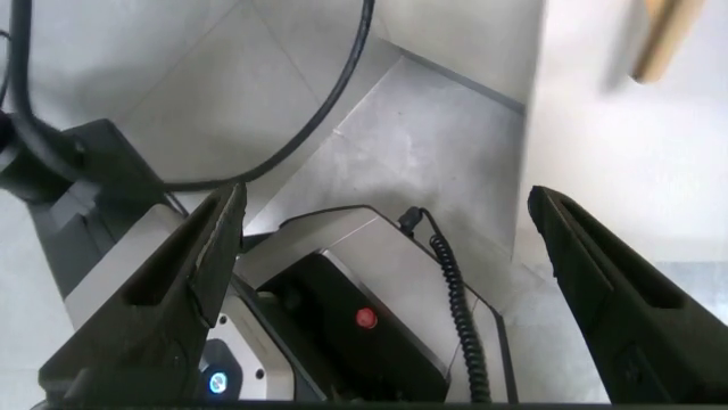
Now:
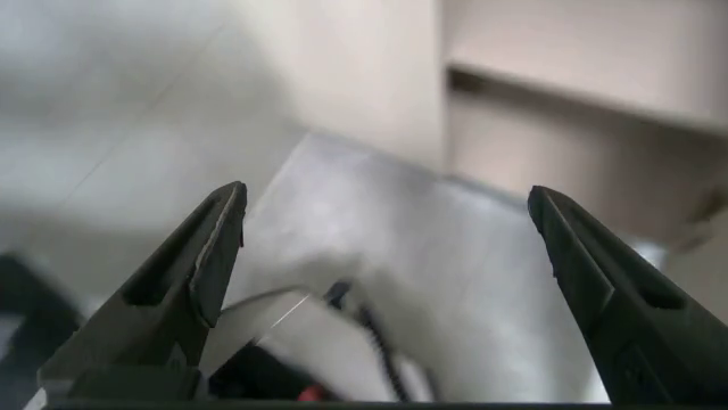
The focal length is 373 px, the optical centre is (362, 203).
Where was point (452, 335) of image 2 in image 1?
[525, 293]
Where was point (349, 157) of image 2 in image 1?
[441, 88]
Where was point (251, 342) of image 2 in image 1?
[315, 251]
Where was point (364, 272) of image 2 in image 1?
[438, 210]
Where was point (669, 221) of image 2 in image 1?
out of view
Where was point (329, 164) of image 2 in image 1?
[417, 93]
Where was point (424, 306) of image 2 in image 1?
[498, 257]
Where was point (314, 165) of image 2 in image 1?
[401, 93]
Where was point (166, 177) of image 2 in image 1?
[252, 80]
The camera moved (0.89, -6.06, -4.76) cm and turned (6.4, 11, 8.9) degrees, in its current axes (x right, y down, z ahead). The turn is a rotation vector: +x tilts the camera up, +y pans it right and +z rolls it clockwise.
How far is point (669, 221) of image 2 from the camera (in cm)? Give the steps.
Same point in image 1: out of view, so can't triangulate
Depth ~ 58.5 cm
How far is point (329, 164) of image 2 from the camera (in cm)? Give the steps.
Same point in image 1: (417, 93)
Lens distortion: small
Corrected for the turn = (417, 93) rotated by (-6.4, -11, -8.9) degrees = (331, 136)
Shift in y = 136 - 164 = -28 px
Pixels from centre = 136 - 203 = -67 px
Depth = (focal length * move down - pixels from centre * move ahead) / shift = (373 * (-6.06) - (-67) * (-4.76)) / (-28) = (-2260.38 - 318.92) / (-28) = -2579.3 / (-28) = 92.1 cm
